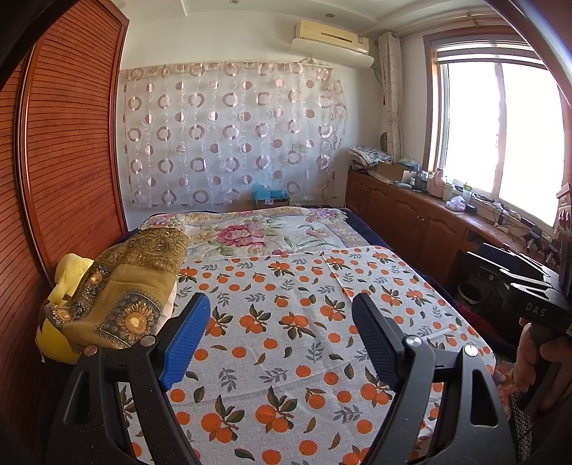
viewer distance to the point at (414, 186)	160cm.
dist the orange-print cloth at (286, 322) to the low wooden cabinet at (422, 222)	146cm.
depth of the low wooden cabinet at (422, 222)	136cm.
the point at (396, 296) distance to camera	39cm.
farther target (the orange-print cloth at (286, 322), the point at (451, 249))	The point at (451, 249).
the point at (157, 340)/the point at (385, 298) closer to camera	The point at (157, 340).
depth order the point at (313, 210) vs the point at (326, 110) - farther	The point at (326, 110).
